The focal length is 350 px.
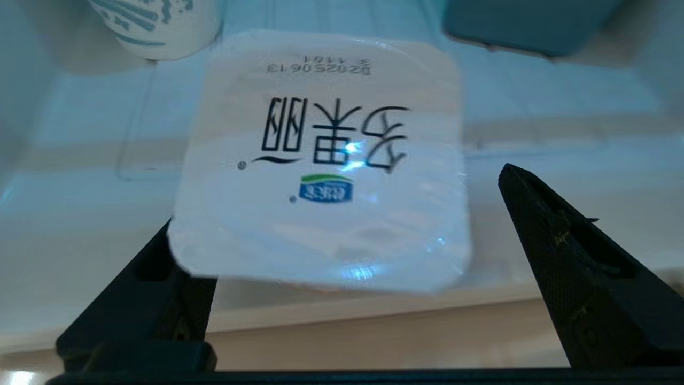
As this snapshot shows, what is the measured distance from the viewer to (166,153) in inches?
6.02

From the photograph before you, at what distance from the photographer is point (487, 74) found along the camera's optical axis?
0.174m

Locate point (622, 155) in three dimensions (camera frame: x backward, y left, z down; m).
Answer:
(-0.154, -0.126, -0.016)

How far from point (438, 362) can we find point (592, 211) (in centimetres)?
9.3

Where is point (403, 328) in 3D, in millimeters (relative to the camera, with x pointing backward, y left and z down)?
(-162, -28, 64)

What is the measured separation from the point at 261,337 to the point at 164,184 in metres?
0.082

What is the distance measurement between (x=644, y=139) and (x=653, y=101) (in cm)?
2.2

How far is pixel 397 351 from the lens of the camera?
0.518ft

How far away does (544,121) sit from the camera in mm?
162

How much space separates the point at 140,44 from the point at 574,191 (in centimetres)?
21.2

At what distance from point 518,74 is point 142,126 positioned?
0.185m

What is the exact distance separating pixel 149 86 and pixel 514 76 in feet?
0.597

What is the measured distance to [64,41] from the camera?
171mm

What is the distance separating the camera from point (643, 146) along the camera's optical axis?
155mm

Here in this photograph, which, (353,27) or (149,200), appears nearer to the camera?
(149,200)

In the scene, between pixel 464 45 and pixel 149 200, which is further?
pixel 464 45

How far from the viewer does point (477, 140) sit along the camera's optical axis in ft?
0.505

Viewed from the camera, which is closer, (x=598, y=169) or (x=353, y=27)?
(x=598, y=169)

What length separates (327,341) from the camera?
0.159 m

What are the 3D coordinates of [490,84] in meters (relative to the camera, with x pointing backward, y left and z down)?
(-0.171, -0.073, -0.053)

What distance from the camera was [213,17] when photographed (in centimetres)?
18.8
